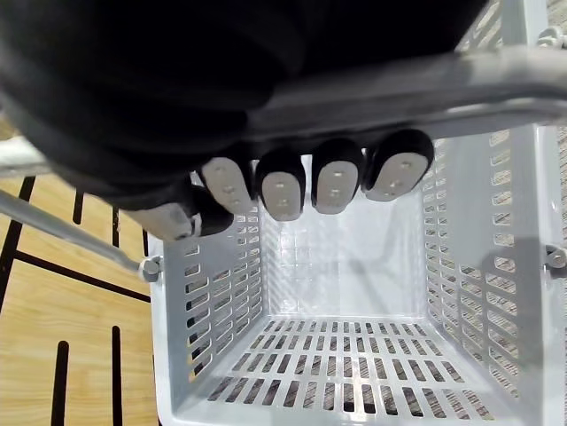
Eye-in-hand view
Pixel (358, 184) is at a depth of 9 centimeters.
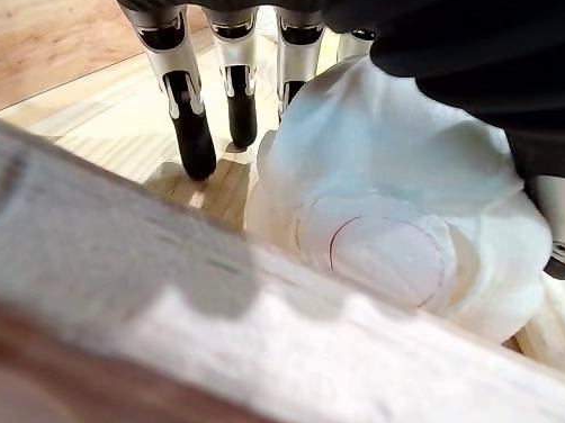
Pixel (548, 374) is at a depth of 7 centimeters.
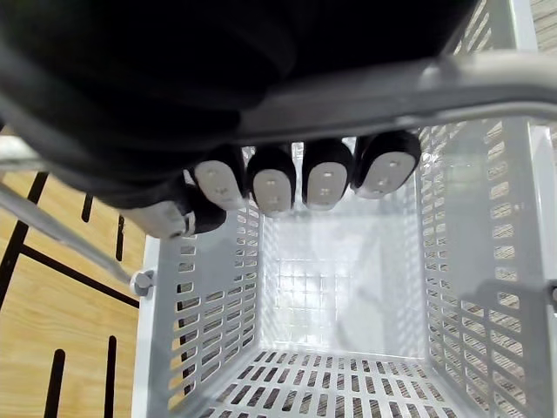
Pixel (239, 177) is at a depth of 9 centimeters.
